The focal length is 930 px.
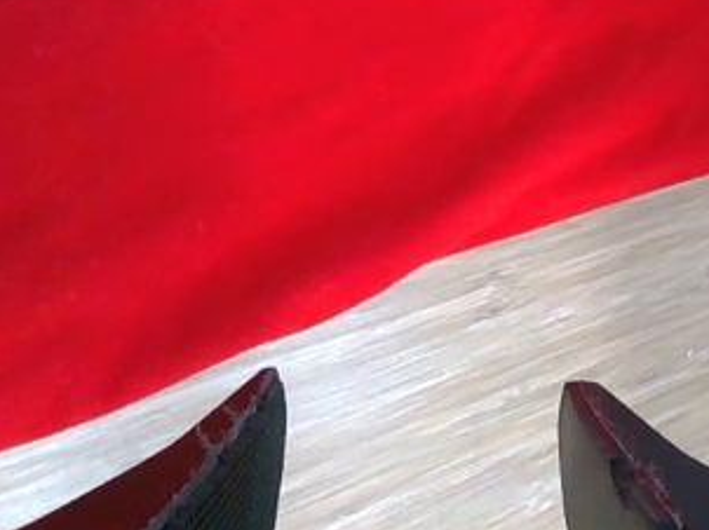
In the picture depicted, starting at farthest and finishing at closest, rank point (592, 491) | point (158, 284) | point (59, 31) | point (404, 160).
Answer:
point (404, 160), point (158, 284), point (59, 31), point (592, 491)

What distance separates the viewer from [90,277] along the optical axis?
23.8 centimetres

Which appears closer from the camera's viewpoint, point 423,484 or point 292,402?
point 292,402

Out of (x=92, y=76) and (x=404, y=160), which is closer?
(x=92, y=76)

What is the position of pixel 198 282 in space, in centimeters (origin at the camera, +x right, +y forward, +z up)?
(-4.1, 24.9, -0.5)

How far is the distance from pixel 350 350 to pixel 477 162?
0.229ft

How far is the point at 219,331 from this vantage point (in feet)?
0.827

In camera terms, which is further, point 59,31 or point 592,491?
point 59,31

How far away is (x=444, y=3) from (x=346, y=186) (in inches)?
2.39

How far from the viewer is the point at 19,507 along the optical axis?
0.827ft

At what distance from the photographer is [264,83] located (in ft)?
0.813

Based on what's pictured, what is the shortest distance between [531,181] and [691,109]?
2.77 inches

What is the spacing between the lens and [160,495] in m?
0.095

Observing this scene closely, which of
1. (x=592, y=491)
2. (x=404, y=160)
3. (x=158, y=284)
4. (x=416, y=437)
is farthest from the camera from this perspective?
(x=416, y=437)

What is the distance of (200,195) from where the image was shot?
24.6 cm

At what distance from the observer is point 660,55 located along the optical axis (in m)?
0.303

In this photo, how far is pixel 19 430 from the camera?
9.31 inches

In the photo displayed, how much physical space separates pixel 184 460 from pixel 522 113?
0.204m

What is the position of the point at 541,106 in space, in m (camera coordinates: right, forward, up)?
(0.059, 0.287, 0.050)

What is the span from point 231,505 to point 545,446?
9.86 inches

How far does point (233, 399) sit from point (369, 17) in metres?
0.154

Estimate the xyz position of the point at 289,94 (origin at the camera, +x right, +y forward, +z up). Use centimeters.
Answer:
(-1.7, 25.1, 4.6)

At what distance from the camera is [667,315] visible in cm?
35.2
